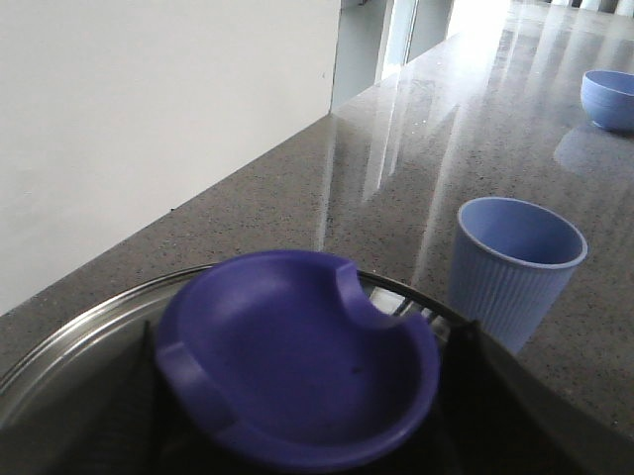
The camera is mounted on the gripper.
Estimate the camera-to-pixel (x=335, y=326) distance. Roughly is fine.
roughly 4 inches
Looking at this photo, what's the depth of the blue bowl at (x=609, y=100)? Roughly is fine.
roughly 30 inches
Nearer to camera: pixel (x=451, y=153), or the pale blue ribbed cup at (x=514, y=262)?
the pale blue ribbed cup at (x=514, y=262)
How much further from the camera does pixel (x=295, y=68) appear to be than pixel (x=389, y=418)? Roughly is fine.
roughly 20 inches
